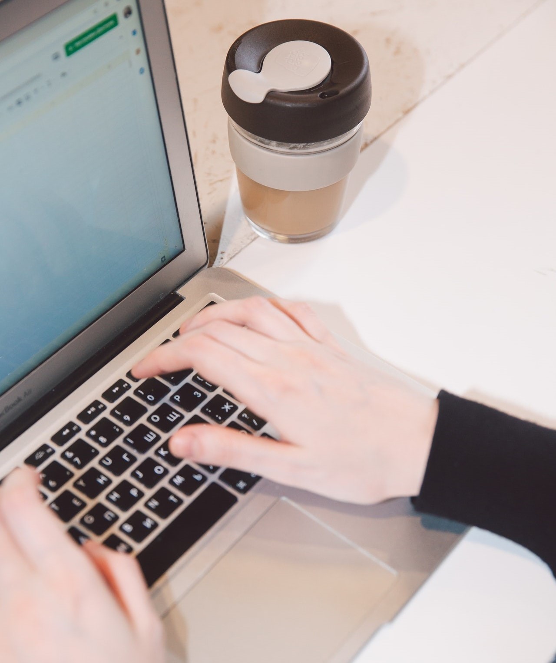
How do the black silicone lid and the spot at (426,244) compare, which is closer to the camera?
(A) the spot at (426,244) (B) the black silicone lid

(B)

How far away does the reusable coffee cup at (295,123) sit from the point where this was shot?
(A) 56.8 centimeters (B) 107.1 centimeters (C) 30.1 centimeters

(A)

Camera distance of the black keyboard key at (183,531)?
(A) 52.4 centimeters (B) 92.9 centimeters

(A)

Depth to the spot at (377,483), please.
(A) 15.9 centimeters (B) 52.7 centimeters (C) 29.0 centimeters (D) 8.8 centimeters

(B)

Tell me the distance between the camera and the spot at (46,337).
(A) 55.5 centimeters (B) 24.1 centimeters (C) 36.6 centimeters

(A)

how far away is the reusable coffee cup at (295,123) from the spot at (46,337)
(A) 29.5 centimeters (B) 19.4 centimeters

(B)

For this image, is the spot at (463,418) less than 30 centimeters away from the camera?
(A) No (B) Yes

(A)

